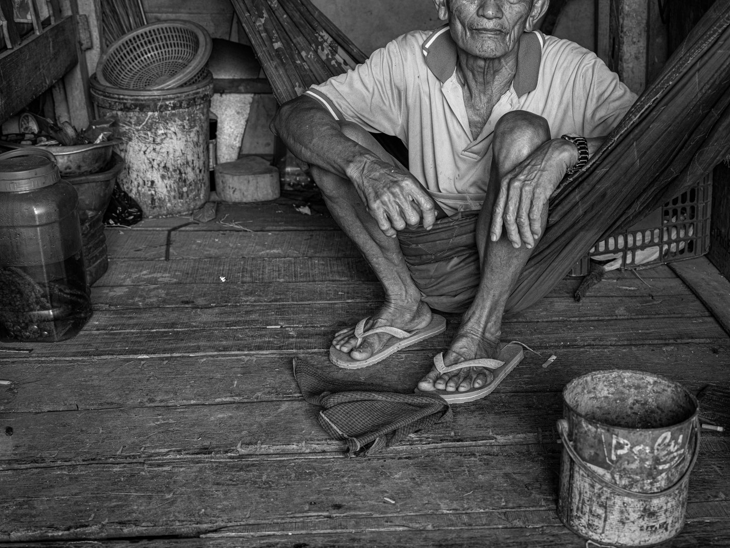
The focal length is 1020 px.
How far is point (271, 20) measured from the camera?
12.2ft

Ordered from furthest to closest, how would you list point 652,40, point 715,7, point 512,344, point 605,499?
point 652,40
point 512,344
point 715,7
point 605,499

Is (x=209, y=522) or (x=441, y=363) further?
(x=441, y=363)

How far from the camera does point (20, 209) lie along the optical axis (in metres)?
2.66

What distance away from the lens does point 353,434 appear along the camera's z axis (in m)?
2.18

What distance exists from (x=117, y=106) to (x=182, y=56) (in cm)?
40

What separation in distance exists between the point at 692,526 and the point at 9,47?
2.62 m

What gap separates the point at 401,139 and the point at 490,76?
1.33ft

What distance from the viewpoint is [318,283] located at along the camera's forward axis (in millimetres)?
3122

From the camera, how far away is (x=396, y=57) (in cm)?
260

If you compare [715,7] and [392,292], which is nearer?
[715,7]

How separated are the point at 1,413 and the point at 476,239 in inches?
46.7

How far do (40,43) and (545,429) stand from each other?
2329mm

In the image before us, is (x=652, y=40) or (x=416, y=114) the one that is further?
(x=652, y=40)

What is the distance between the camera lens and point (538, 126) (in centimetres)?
234

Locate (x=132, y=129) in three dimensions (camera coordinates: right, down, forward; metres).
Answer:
(-0.82, -0.51, 3.72)

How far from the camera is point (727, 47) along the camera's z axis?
212cm

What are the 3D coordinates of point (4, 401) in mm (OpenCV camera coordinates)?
(-836, 298, 2446)

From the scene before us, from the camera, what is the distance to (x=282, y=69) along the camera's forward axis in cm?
367

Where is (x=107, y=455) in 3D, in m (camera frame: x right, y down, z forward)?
(-0.54, 0.38, 2.19)

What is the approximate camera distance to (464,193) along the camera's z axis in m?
2.67

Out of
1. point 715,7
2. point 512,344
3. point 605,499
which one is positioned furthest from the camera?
point 512,344

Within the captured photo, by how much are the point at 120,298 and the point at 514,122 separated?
1344 mm
